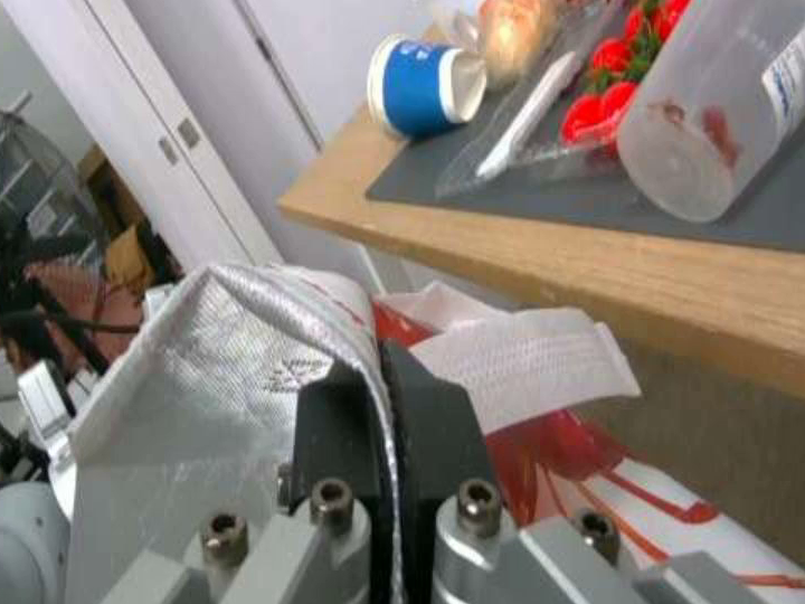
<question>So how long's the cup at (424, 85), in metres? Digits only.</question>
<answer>0.123</answer>
